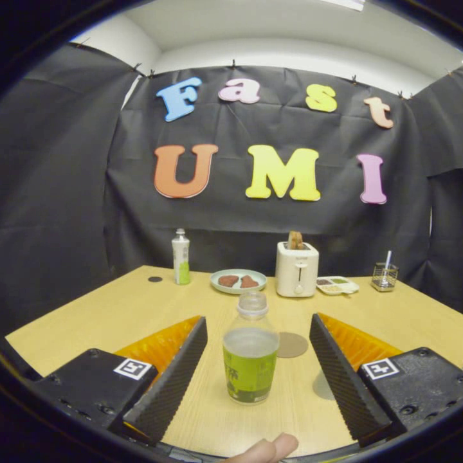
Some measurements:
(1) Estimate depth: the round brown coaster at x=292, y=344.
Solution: about 36.0cm
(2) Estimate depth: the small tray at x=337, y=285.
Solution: about 70.9cm
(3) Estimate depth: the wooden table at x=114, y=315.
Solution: about 35.5cm
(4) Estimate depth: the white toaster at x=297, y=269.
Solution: about 61.0cm
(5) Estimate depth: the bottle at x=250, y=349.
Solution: about 16.4cm
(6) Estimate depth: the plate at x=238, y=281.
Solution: about 73.6cm
